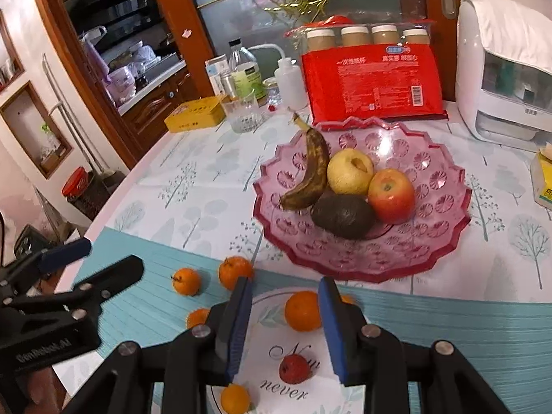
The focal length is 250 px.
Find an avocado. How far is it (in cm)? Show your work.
Pixel: (343, 217)
Edges: (311, 211), (376, 220)
Size in the image = sqrt((376 - 311)^2 + (220 - 211)^2) = 66 px
True size: about 8.2 cm
Distance = focal length * true size / size in the image = 250 * 8.2 / 66 = 31.1 cm
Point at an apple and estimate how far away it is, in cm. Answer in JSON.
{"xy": [392, 196], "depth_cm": 28.5}
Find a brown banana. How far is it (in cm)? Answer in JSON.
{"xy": [312, 169], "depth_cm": 34.7}
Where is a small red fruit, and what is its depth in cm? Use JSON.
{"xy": [293, 367], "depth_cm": 21.6}
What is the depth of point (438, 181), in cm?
29.3
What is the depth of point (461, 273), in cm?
25.2
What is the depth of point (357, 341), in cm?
7.1
